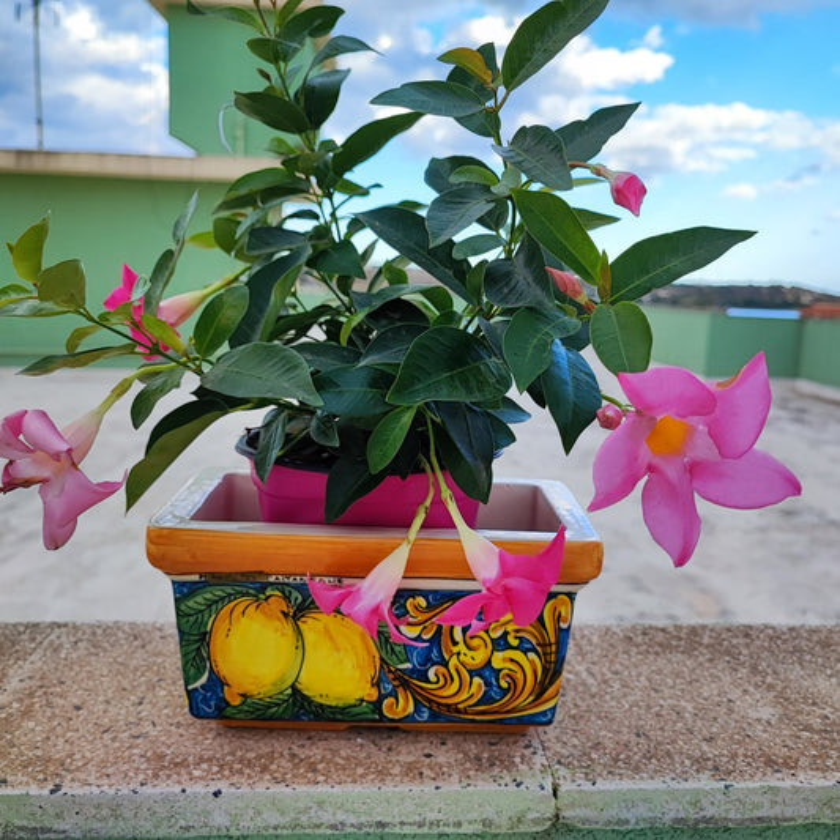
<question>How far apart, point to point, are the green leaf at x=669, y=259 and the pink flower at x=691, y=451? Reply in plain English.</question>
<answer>Straight line: 0.090m.</answer>
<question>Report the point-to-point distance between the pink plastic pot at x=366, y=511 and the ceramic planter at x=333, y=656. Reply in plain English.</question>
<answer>They're about 0.087m apart.</answer>
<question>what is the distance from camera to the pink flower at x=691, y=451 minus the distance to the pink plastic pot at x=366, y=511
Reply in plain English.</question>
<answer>Approximately -0.162m.</answer>
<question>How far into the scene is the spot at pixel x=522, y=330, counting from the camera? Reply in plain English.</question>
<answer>It's roughly 0.565m from the lens.</answer>
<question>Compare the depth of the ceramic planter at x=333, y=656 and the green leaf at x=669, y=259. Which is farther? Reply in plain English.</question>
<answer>It's the ceramic planter.</answer>
